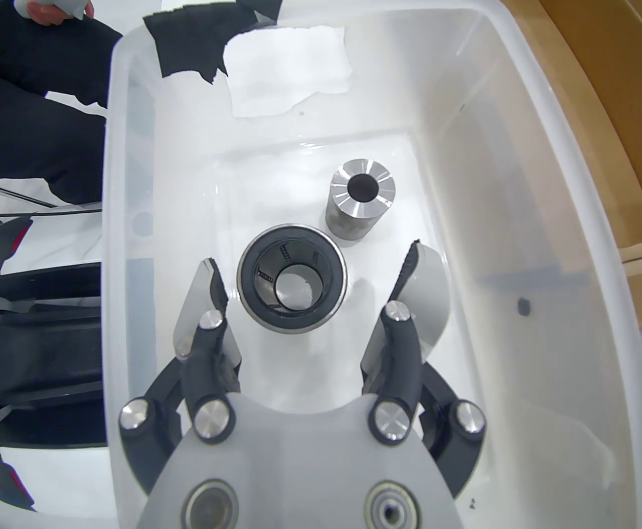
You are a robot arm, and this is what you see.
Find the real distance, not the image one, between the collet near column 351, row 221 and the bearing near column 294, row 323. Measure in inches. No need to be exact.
3 inches
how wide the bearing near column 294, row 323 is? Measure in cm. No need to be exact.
5 centimetres
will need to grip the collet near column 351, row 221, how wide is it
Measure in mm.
36 millimetres
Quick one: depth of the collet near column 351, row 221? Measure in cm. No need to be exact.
14 centimetres
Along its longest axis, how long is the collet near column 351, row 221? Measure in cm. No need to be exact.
6 centimetres
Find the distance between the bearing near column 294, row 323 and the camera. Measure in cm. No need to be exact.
11 centimetres
